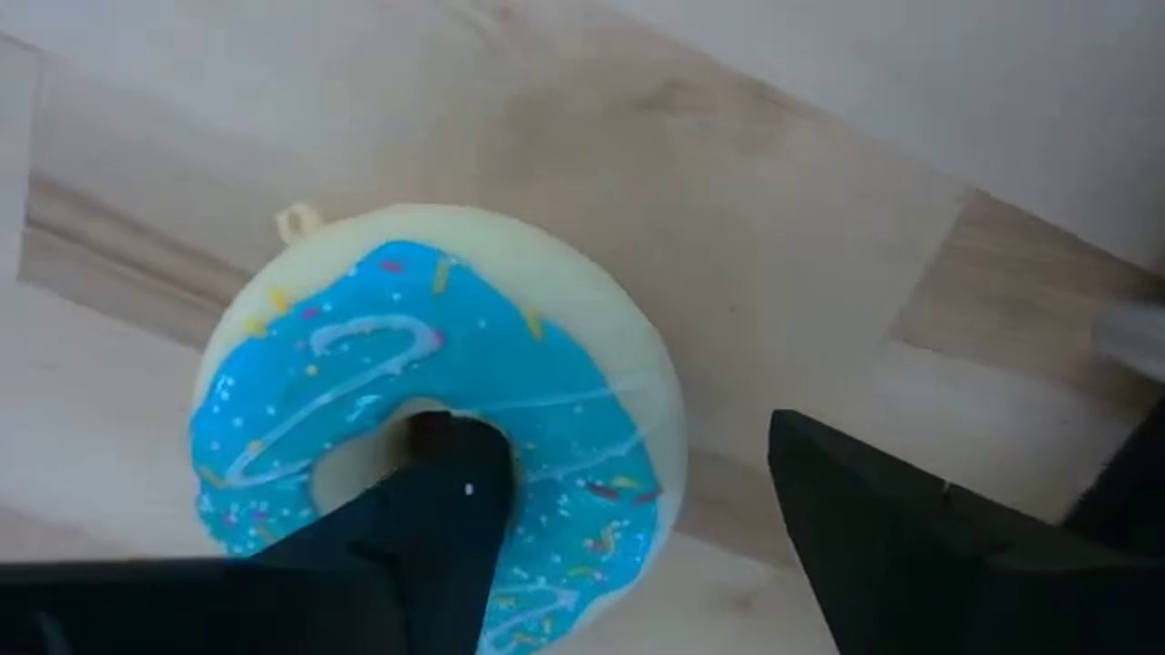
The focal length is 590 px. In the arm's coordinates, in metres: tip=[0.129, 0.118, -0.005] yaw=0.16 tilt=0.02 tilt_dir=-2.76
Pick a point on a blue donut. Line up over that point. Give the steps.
Blue donut: at (477, 346)
Where the gripper would land: (642, 430)
Gap right in the image ≈ -0.023 m
Gap up in the image ≈ 0.028 m
Image right, in the arm's axes = (cos(yaw), sin(yaw)) = (cos(0.16), sin(0.16)) = (0.987, 0.159)
Image up, in the arm's axes = (-sin(yaw), cos(yaw)) = (-0.159, 0.987)
Move = gap right · image right + gap up · image up = -0.023 · (0.987, 0.159) + 0.028 · (-0.159, 0.987) = (-0.027, 0.024) m
Goal = tip + move = (0.129, 0.118) + (-0.027, 0.024) = (0.102, 0.142) m
Length of the move = √((-0.027)² + 0.024²) = 0.036 m
Lined up before the move (within 0.02 m)? 0.036 ≥ 0.02, so no
